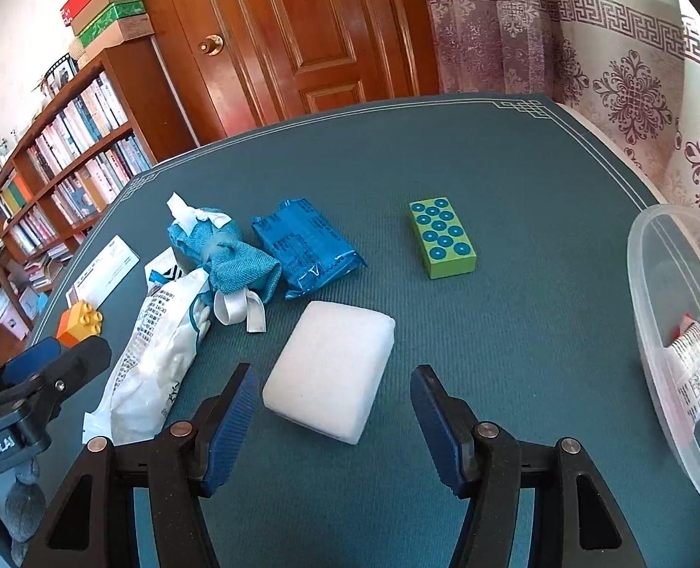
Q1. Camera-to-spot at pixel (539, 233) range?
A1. ~7.3 inches

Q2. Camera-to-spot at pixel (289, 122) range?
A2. ~16.1 inches

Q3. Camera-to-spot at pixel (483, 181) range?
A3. ~9.2 inches

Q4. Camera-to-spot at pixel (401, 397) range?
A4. ~5.5 inches

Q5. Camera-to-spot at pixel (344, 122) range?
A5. ~14.2 inches

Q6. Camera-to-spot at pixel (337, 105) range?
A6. ~32.5 inches

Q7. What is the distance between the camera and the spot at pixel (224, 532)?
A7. ~4.0 inches

